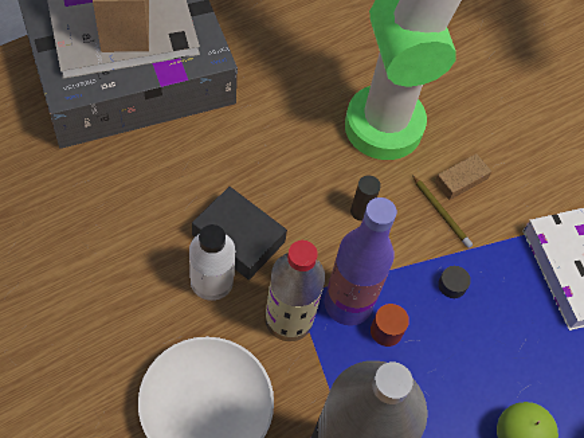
Looking through the camera, the bottle near x=212, y=264 is about 97.6 centimeters away.
Relative to the camera, pixel x=380, y=268 sits at a depth of 92.6 centimeters.
The camera's distance to the box near x=462, y=176 comes out to 114.4 centimeters.
The camera sees pixel x=2, y=27 at a depth of 225.1 centimeters.
From the camera's viewpoint, the closer of pixel x=250, y=362 and pixel x=247, y=73 is pixel x=250, y=362.
